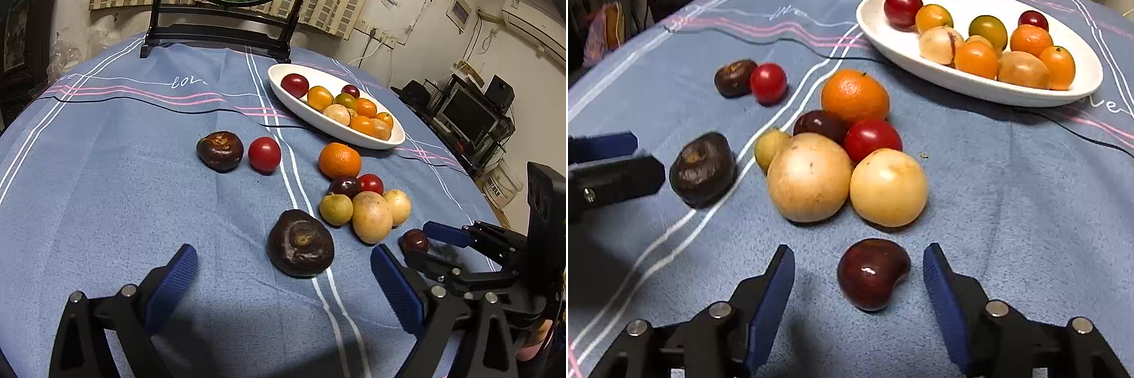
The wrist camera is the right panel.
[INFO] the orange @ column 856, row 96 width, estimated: 4.6 centimetres
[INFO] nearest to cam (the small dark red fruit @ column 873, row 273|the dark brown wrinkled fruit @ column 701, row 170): the small dark red fruit
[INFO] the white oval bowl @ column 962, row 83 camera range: 19.2 centimetres
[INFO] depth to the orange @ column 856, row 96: 17.9 centimetres
